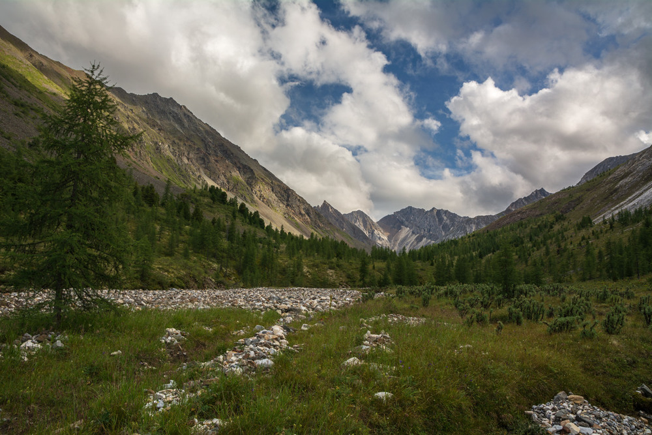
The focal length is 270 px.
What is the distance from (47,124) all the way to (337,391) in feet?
43.8

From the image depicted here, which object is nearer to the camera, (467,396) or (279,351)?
(467,396)

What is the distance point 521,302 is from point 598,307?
7.72m

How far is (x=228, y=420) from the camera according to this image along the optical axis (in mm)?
4691

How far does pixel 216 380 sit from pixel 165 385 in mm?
1051

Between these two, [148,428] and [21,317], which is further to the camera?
[21,317]

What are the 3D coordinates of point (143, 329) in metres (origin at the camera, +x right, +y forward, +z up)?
(-6.77, 9.97, -4.15)

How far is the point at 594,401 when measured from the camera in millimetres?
7984

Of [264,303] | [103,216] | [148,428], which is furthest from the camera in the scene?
[264,303]

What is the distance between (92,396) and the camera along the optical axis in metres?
5.20

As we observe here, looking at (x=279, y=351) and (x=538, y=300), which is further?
(x=538, y=300)

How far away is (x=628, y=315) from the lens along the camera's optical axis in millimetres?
17469

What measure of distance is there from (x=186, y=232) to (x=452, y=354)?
264 ft

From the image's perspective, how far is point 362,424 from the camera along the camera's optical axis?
5105 millimetres

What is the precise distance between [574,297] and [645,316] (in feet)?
35.9

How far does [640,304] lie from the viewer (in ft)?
65.4

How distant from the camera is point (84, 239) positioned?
31.4 feet

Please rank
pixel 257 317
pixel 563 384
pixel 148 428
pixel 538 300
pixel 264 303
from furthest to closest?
pixel 538 300, pixel 264 303, pixel 257 317, pixel 563 384, pixel 148 428

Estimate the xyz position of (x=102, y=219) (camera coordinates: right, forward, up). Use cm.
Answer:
(-803, 966, -7)

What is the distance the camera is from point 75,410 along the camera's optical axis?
479 centimetres

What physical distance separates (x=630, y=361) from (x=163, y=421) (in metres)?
15.4

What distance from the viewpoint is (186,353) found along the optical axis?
8.83 metres

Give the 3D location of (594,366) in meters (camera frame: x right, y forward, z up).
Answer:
(9.69, 9.70, -5.38)
